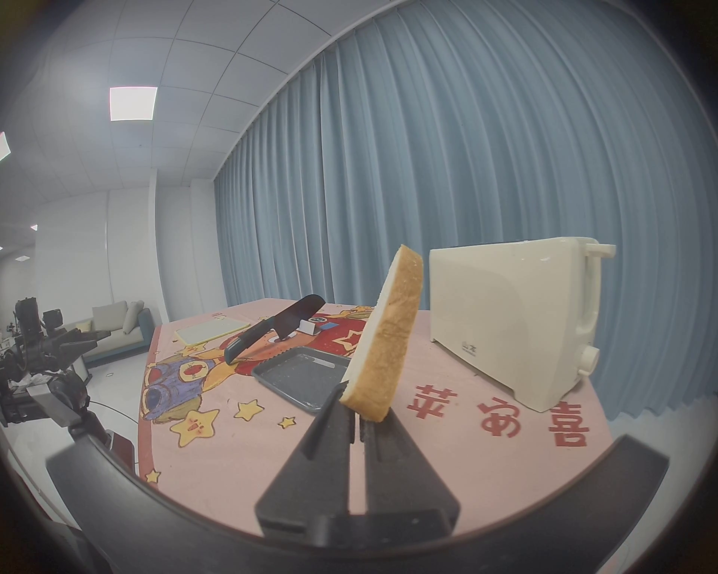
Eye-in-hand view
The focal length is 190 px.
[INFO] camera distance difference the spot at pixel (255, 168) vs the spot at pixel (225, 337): 1.44 m
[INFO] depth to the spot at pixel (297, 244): 1.55 m
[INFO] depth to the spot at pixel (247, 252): 2.25 m
